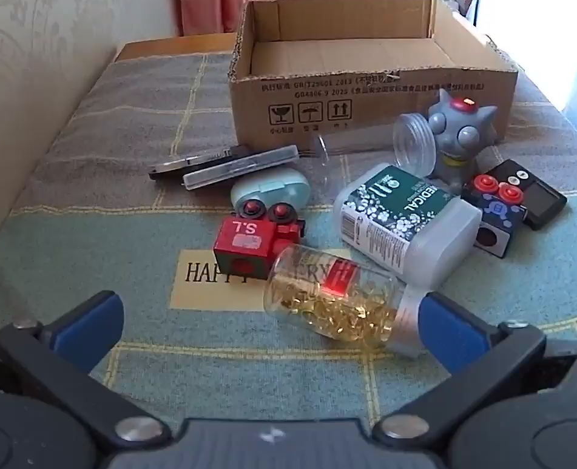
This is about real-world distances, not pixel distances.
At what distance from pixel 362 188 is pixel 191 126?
0.216m

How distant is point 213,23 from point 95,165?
2.469 feet

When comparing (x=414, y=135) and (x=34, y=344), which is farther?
(x=414, y=135)

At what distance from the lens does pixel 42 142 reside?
41.9 cm

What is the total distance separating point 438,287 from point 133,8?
2.252 ft

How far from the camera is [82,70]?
1.680ft

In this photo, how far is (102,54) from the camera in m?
0.568

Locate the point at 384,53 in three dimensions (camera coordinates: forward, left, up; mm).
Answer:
(524, -122, 224)

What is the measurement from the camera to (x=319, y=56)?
20.26 inches

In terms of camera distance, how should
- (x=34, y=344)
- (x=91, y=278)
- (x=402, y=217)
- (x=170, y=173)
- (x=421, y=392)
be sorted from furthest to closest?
(x=170, y=173) → (x=91, y=278) → (x=402, y=217) → (x=421, y=392) → (x=34, y=344)

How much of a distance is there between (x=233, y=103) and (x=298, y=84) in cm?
5.6

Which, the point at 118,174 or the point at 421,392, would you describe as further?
the point at 118,174

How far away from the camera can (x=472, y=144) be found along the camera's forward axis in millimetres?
324

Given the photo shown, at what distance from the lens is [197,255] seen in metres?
0.323

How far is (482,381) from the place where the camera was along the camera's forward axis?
7.3cm

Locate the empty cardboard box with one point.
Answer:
(362, 67)

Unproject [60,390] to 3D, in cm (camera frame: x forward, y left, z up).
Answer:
(6.7, 3.8, -2.8)

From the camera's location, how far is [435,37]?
545 millimetres
